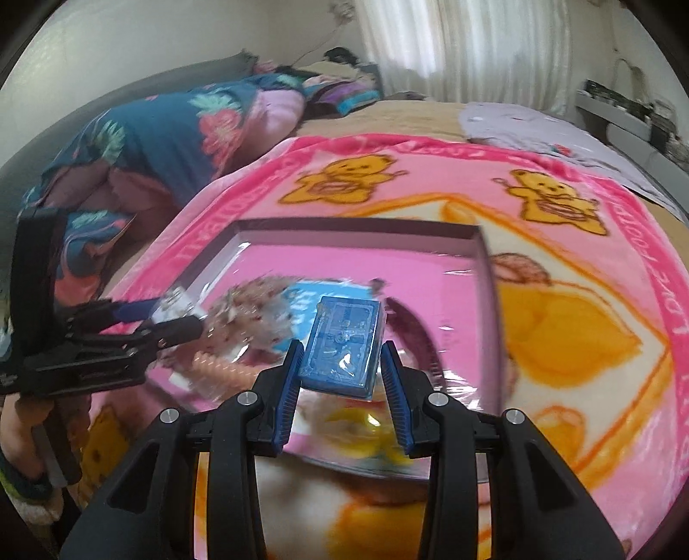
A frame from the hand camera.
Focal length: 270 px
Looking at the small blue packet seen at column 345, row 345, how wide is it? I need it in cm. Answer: 3.0
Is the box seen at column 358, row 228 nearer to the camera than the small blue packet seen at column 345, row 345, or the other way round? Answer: small blue packet
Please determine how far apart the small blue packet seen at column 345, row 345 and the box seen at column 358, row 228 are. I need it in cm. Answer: 19.7
